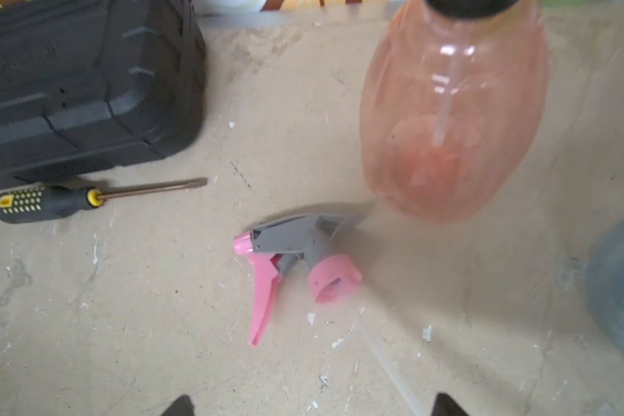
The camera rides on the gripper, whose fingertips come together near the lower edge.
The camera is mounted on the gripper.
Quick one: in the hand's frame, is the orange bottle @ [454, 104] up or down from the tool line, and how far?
Up by 77 mm
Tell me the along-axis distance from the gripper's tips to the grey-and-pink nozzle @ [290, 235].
122 mm
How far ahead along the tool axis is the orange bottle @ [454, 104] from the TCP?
64 mm
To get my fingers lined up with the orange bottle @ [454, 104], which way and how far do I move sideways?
Right by 54 mm
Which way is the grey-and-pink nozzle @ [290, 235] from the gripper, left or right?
Left
